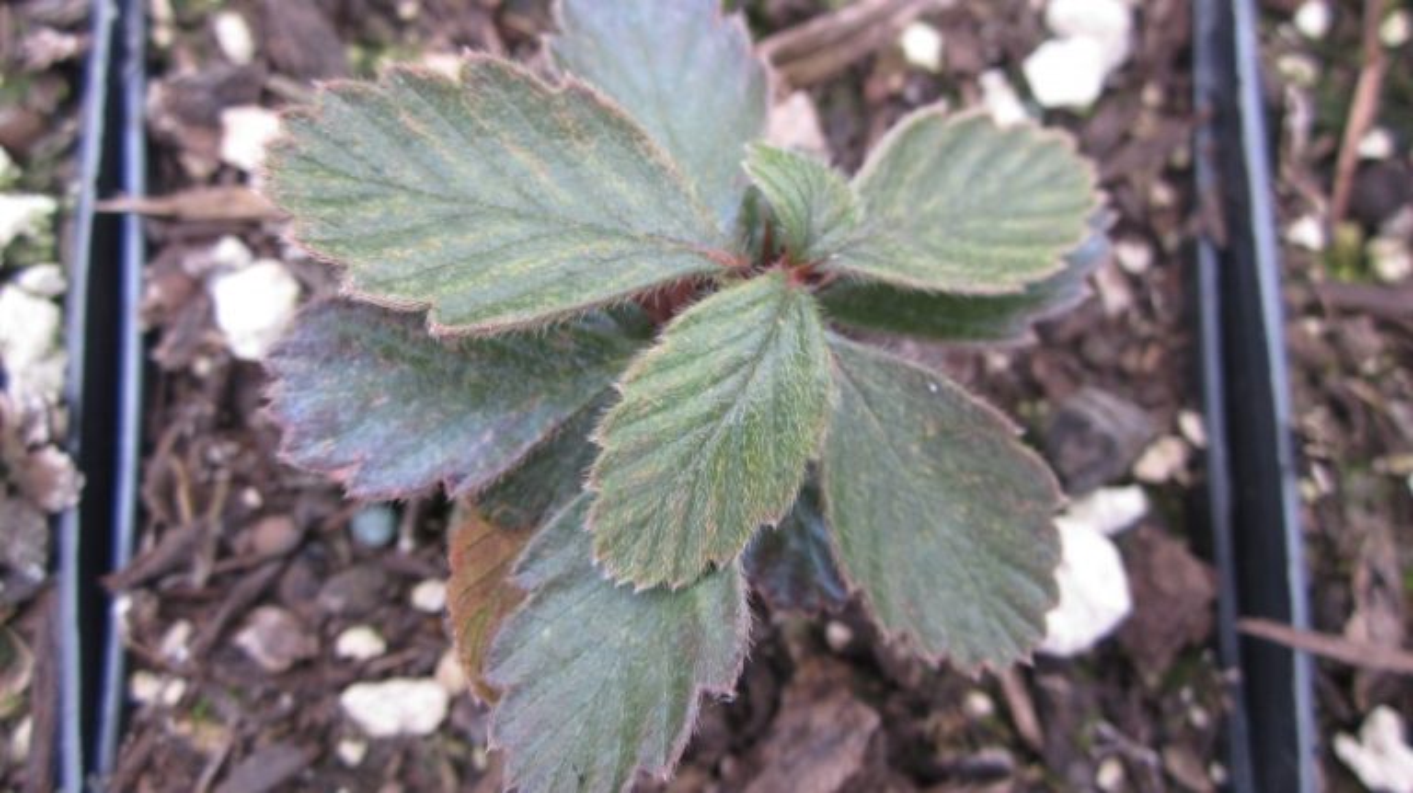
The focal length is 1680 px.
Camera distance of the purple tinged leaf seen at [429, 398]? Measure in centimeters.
Approx. 12.1 centimeters
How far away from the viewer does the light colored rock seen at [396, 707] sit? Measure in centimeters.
Approx. 14.3 centimeters
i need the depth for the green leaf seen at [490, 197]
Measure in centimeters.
Approx. 11.6 centimeters
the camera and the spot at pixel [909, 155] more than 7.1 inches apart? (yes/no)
No
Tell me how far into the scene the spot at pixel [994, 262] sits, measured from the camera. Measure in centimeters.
Approx. 13.1 centimeters
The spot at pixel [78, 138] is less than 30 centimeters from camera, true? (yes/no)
Yes
